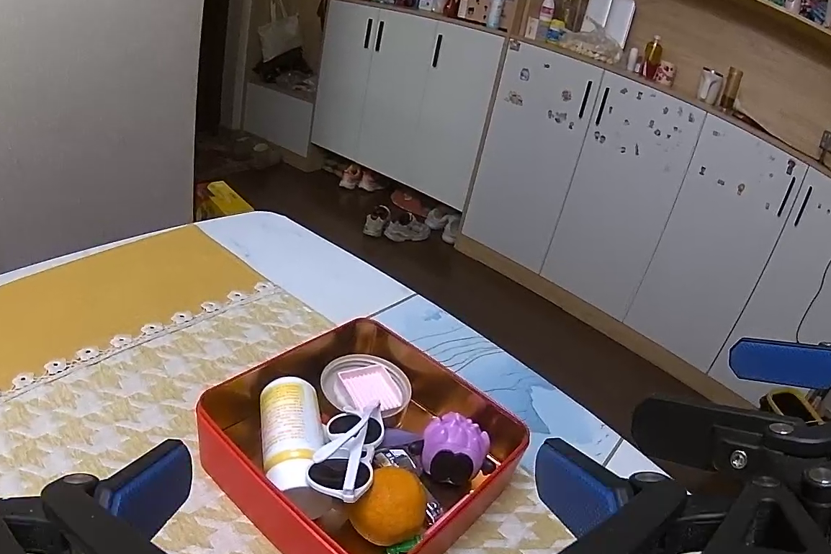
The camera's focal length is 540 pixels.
- If the purple toy and the white-and-yellow bottle at <284, 423> swapped places, which way would the purple toy have to move across the image, right or left?
A: left
B: right
- A: left
- To put a marker next to the white-and-yellow bottle at <284, 423> on the side farthest from the purple toy, should it go on the left or right of the white-and-yellow bottle at <284, 423> in the photo?
A: right
B: left
- B: left
- Someone sees this photo directly on a screen. Which half, left or right, should they look at to find the part of the red square tin at <255, 506>?
A: left
B: right
- A: left
